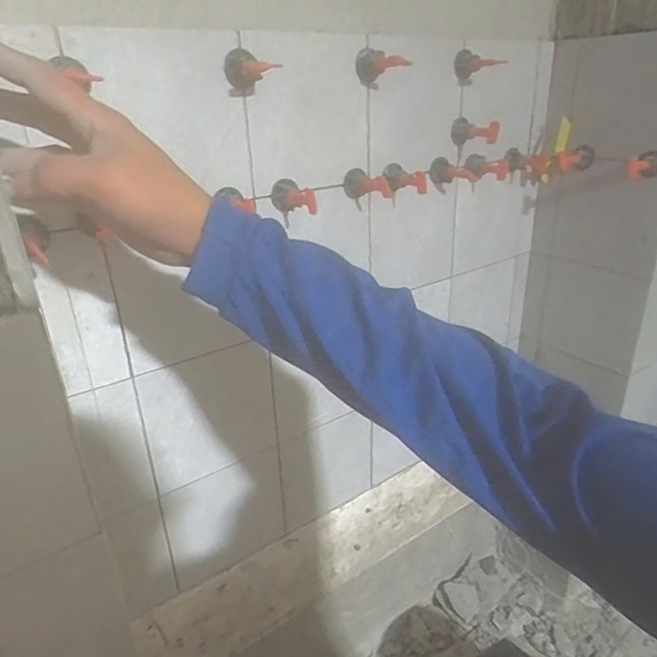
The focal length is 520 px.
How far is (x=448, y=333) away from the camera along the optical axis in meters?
0.334

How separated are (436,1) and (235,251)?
17.83 inches

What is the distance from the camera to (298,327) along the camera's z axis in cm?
31.9

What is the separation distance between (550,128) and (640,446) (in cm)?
60.3

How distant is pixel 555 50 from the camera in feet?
2.360

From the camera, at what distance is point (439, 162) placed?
2.151ft

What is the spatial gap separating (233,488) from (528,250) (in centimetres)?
57.6

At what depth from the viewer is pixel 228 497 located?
2.059 feet

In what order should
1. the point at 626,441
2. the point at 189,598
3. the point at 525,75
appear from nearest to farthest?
1. the point at 626,441
2. the point at 189,598
3. the point at 525,75

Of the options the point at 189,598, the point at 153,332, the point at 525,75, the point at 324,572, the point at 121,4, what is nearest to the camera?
the point at 121,4

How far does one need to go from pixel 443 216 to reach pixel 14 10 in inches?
19.90

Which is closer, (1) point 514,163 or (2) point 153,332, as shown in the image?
(2) point 153,332

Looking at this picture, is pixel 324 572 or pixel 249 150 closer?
pixel 249 150

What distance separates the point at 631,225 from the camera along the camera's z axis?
27.52 inches

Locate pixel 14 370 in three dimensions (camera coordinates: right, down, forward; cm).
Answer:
(-16.2, 2.2, 26.7)

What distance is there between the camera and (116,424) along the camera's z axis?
20.13 inches

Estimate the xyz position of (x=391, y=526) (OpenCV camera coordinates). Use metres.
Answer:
(0.102, 0.320, 0.843)

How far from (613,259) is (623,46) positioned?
273mm

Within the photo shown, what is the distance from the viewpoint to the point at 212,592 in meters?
0.663

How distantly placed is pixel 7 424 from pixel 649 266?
73.2 cm

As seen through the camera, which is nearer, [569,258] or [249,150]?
[249,150]

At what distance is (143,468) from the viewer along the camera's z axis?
54.6cm

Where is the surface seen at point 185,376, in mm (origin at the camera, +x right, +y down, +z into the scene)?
(-147, 49, 534)
